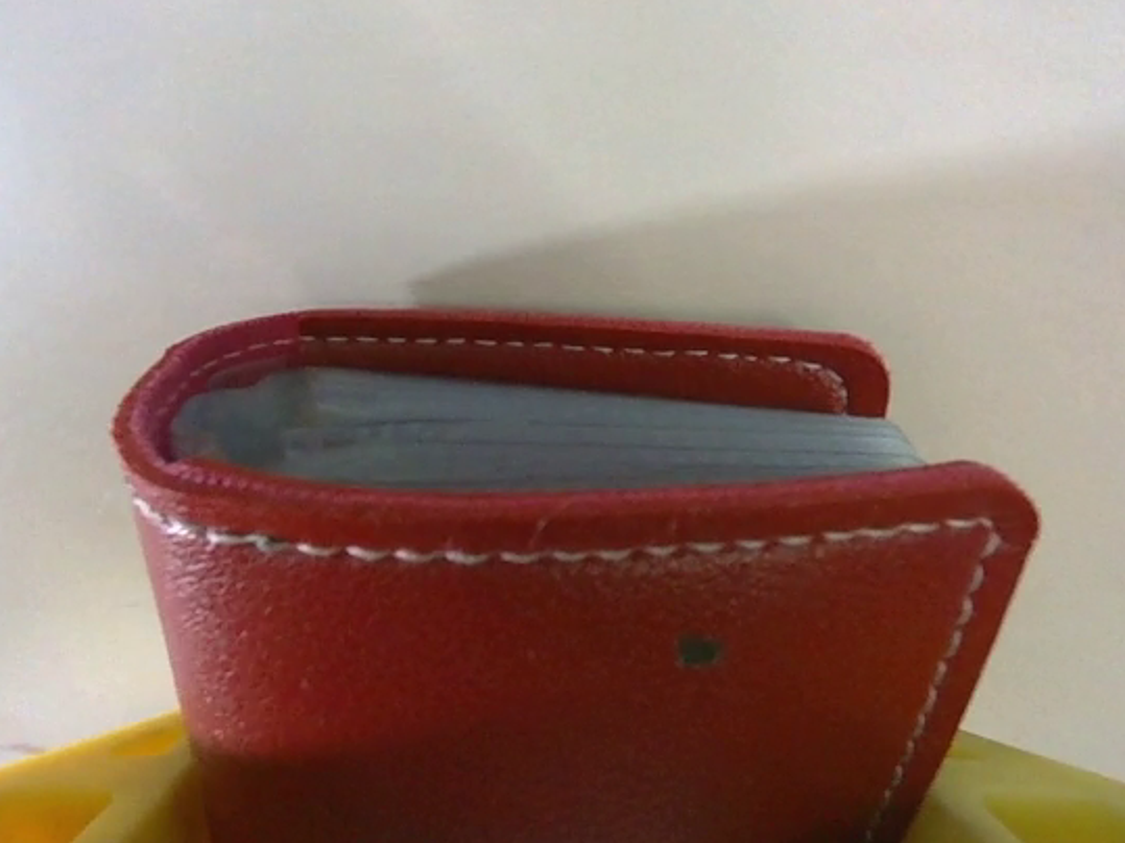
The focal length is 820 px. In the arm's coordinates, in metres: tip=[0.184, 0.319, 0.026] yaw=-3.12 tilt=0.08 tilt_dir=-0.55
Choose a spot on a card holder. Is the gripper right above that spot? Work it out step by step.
Card holder: at (639, 720)
Spot straight below the gripper: (548, 748)
Gap right in the picture ≈ 0.008 m
Gap up in the picture ≈ 0.027 m
Picture right, in the arm's axes = (cos(yaw), sin(yaw)) = (cos(-3.12), sin(-3.12)) = (-1.000, -0.022)
Picture up, in the arm's axes = (-sin(yaw), cos(yaw)) = (0.022, -1.000)
Move = gap right * picture right + gap up * picture up = 0.008 * (-1.000, -0.022) + 0.027 * (0.022, -1.000) = (-0.007, -0.027) m
New position = tip + move = (0.184, 0.319) + (-0.007, -0.027) = (0.177, 0.292) m
Distance to move = sqrt((-0.007)^2 + (-0.027)^2) = 0.028 m
Lined up (within 0.02 m)? 0.028 >= 0.02, so no
